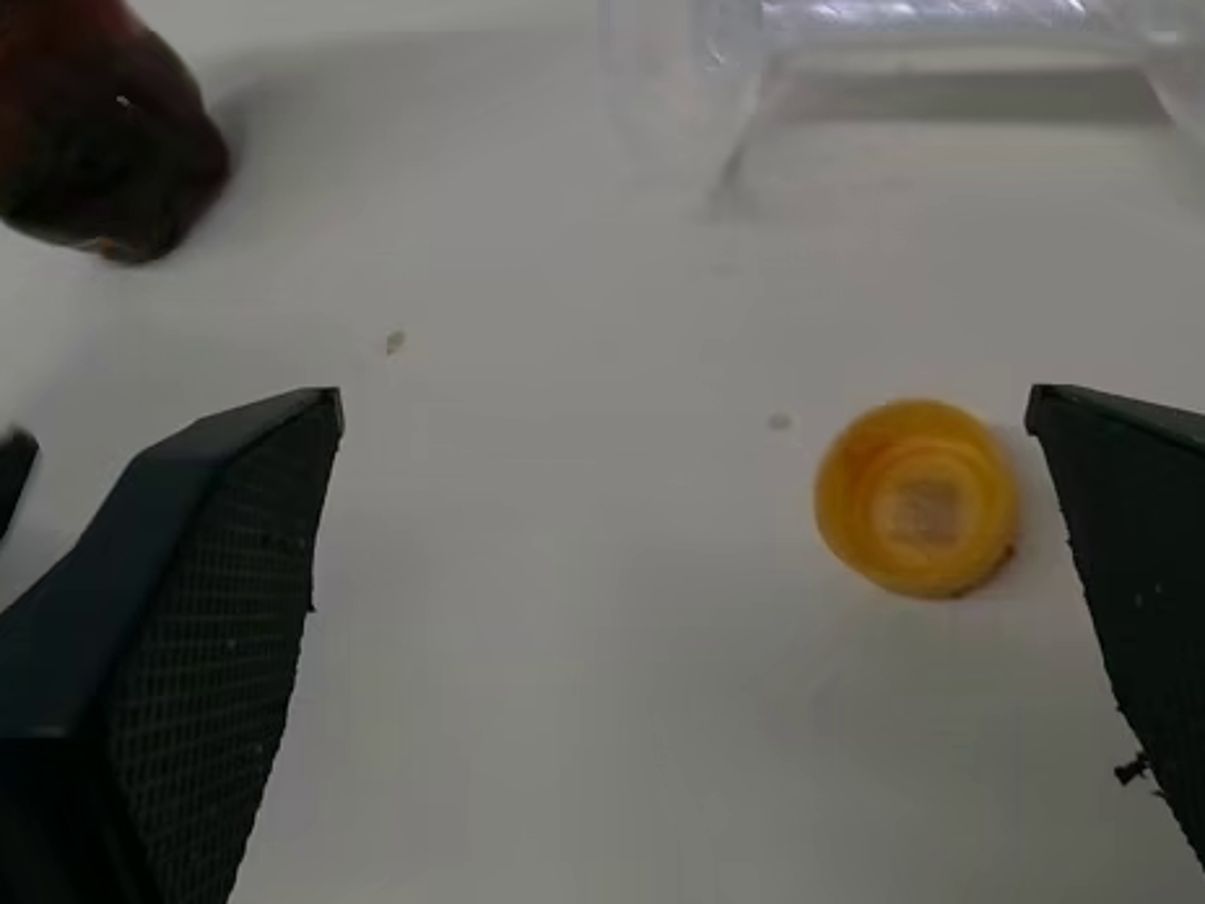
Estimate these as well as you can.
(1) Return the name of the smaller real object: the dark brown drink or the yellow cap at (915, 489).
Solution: The yellow cap
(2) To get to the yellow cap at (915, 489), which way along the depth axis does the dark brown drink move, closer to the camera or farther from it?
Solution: Closer
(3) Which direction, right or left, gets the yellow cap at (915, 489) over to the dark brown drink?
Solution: Left
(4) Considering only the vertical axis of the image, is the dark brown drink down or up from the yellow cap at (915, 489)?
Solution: Up
